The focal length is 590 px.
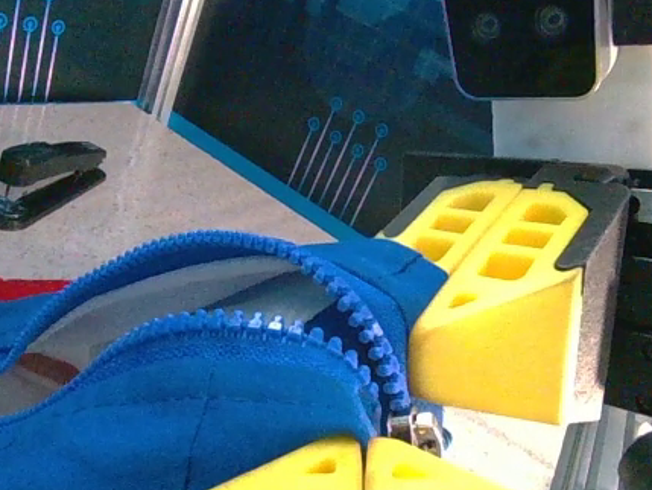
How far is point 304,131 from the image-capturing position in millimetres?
816

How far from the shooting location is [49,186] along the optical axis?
1.850ft

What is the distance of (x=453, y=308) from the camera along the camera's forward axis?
0.12m

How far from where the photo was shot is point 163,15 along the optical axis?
2.780ft

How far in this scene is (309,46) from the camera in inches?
30.98

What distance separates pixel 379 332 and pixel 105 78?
0.83 metres

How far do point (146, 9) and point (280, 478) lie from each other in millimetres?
863

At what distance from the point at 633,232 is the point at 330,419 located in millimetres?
117

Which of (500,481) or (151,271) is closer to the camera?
(151,271)

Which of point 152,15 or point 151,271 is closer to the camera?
point 151,271

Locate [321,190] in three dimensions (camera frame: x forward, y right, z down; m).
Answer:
(0.822, -0.005, -0.074)

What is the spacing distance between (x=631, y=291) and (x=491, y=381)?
0.07 m

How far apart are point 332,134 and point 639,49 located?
2.156 feet

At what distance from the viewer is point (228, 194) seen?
730 millimetres

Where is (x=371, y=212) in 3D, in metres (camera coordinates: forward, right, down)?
(0.790, 0.062, -0.043)

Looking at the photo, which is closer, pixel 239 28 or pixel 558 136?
pixel 558 136

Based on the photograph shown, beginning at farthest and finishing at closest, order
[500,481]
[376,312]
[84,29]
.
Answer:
1. [84,29]
2. [500,481]
3. [376,312]

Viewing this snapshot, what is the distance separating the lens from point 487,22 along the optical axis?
0.16 meters

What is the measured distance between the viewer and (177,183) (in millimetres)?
702

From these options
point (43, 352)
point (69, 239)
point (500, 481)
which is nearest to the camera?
point (43, 352)

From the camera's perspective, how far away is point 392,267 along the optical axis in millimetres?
121

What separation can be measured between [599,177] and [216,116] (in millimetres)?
786

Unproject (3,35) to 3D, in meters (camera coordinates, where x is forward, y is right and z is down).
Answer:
(0.684, -0.363, -0.235)
